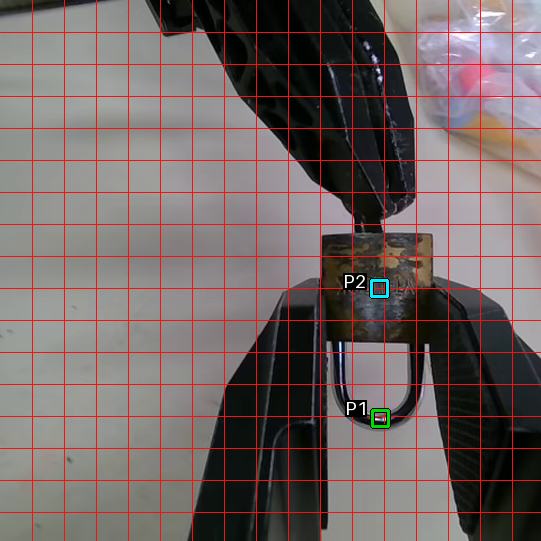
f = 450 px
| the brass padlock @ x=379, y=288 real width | 0.023 m |
